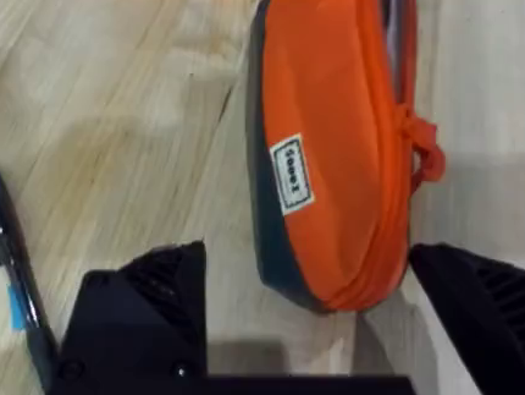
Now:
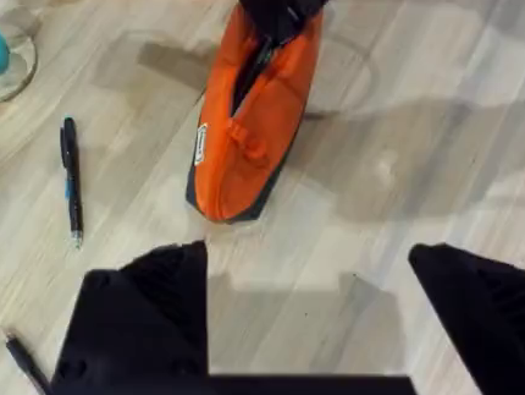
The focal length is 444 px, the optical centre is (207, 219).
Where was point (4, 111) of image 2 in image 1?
out of view
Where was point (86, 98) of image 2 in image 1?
[12, 127]
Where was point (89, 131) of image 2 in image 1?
[31, 189]
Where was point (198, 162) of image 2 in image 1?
[299, 202]
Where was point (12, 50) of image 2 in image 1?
out of view
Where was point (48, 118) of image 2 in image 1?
out of view
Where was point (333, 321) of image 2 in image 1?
out of view
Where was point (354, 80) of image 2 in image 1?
[432, 58]
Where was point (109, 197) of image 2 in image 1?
hidden
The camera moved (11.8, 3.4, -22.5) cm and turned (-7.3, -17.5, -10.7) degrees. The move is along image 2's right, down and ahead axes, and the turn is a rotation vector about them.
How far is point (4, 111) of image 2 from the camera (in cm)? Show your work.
Same point in image 1: out of view, so can't triangulate
Depth ≈ 50.0 cm
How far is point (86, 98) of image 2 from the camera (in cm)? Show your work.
Same point in image 1: (12, 127)
Lens distortion: small
With the camera's turn undone = (12, 127) rotated by (7.3, 17.5, 10.7) degrees = (178, 54)
Parallax in x = 178 − 86 = 92 px
Pixels from centre = 178 − 207 = -29 px
Depth = (focal length × move right − pixels from centre × move ahead) ÷ parallax = (444 × 11.8 − (-29) × (-22.5)) ÷ 92 = (5239.2 − 652.5) ÷ 92 = 4586.7 ÷ 92 = 49.9 cm
